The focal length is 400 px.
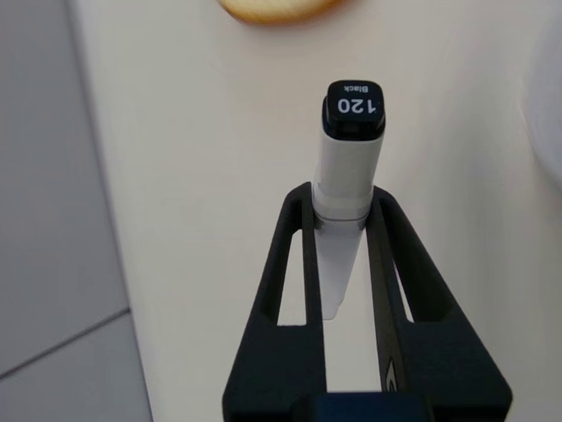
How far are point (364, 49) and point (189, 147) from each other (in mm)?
163

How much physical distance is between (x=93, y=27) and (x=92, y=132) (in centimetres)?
8.9

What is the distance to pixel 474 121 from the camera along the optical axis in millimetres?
217

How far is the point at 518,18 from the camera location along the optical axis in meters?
0.195

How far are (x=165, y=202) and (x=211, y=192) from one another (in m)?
0.055

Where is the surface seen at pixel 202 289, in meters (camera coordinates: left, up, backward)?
(0.069, -0.071, -0.365)

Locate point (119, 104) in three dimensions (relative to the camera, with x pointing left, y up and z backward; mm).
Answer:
(141, 94, -366)

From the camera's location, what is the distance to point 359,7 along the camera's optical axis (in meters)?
0.237

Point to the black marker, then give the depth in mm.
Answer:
[348, 161], 99 mm

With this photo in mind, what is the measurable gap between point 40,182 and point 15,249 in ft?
0.181

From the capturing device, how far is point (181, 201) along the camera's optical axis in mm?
354

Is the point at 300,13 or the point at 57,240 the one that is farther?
the point at 57,240

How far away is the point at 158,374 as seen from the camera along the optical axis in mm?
431

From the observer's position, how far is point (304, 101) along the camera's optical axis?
27.0 centimetres

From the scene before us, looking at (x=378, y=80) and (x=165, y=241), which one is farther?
(x=165, y=241)

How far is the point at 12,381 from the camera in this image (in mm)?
312

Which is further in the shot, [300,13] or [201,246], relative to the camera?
[201,246]

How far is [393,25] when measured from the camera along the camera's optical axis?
229 millimetres
